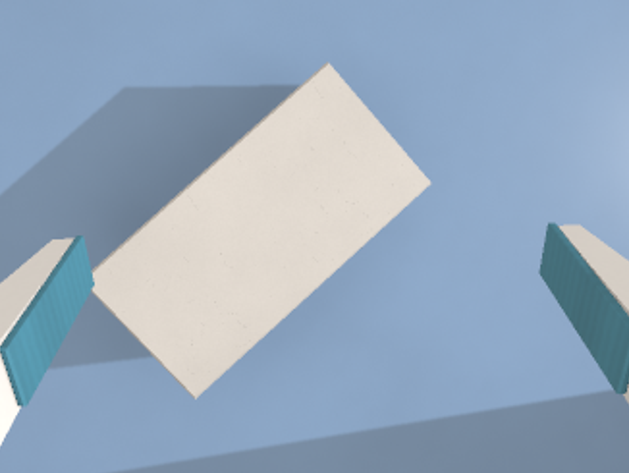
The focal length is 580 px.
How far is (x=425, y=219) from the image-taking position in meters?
0.23

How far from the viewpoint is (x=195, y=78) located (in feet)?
0.71

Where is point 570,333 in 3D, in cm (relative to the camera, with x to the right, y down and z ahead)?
(10.6, 3.9, 24.7)

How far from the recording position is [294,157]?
6.89 inches

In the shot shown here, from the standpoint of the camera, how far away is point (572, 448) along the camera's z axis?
253 mm

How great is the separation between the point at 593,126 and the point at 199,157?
0.16 metres

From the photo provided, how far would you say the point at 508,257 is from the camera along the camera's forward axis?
24.0cm

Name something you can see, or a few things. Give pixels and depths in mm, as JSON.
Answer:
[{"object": "block", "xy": [257, 230], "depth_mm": 176}]

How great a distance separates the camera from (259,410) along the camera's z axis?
233mm

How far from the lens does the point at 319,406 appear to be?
0.775ft

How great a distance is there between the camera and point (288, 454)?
23.7 centimetres

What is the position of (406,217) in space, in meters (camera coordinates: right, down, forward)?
(0.036, -0.008, 0.232)
